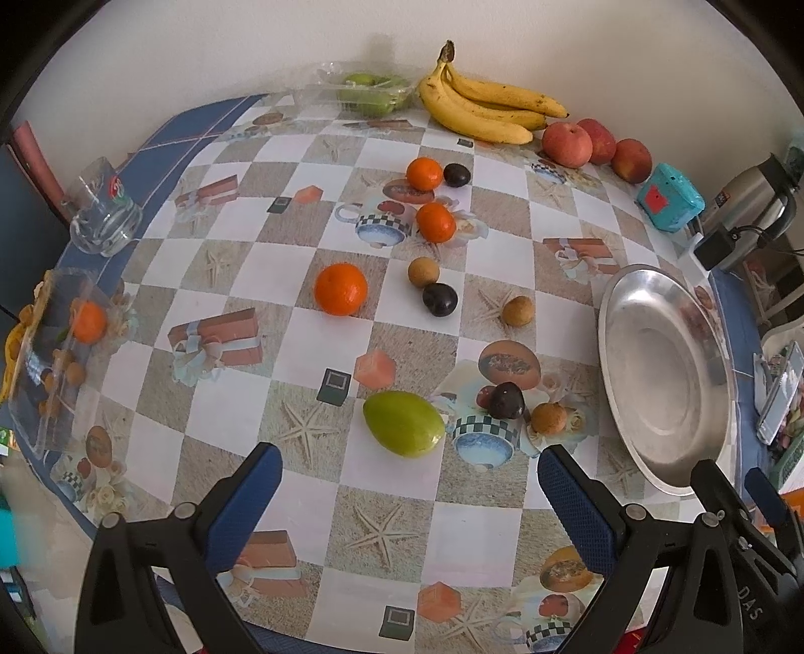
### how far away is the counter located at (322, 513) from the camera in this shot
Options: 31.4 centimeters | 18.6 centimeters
18.6 centimeters

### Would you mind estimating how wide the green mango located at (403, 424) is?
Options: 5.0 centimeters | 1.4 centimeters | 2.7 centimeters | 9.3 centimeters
5.0 centimeters

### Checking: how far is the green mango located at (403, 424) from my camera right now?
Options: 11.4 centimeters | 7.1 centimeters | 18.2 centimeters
18.2 centimeters

